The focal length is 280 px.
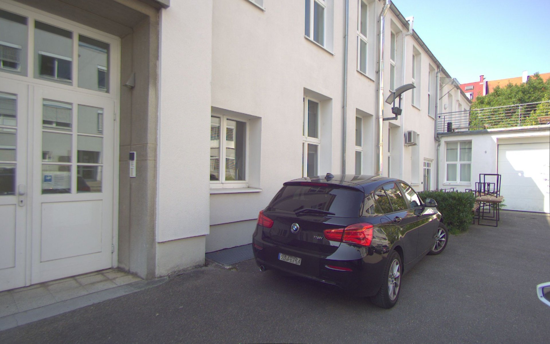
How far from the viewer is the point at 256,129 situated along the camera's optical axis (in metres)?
6.00

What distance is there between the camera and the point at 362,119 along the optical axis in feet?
33.6

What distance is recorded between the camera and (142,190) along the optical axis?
3638mm

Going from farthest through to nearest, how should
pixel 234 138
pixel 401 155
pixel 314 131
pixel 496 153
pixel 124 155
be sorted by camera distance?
pixel 496 153 > pixel 401 155 > pixel 314 131 > pixel 234 138 > pixel 124 155

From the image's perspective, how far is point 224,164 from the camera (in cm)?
569

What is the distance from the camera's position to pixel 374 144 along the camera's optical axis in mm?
10143

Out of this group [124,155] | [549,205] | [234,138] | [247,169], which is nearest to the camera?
[124,155]

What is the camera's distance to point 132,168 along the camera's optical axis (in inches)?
149

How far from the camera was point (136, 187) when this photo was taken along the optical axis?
375 centimetres

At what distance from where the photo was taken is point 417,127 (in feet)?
46.9

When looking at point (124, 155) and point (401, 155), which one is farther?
point (401, 155)

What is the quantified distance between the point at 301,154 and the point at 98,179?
4924mm

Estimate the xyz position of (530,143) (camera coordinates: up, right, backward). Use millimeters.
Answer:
(1489, 12843, -14324)

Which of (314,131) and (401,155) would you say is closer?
(314,131)

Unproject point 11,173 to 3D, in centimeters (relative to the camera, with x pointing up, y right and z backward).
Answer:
(0, -308, -327)

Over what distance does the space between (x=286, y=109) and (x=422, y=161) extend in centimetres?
1192

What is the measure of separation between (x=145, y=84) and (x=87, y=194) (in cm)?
164

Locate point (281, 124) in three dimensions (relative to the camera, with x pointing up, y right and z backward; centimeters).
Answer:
(107, 10, -637)

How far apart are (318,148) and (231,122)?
272 centimetres

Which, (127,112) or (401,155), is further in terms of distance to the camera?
(401,155)

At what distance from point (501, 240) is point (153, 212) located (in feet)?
24.1

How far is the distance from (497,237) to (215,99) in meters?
7.15

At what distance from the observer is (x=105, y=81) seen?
399cm
